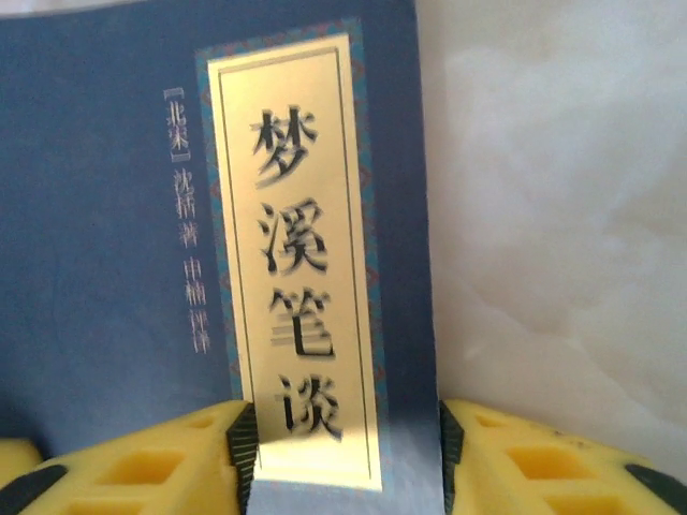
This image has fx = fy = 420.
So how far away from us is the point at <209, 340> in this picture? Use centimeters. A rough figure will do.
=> I'd estimate 11 cm.
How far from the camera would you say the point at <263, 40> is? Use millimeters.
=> Around 92 mm.
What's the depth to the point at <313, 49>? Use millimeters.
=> The depth is 87 mm.
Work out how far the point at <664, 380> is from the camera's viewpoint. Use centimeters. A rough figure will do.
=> It's 7 cm away.
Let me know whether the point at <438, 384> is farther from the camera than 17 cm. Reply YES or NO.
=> NO
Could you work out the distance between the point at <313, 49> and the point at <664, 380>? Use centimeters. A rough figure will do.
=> My estimate is 9 cm.
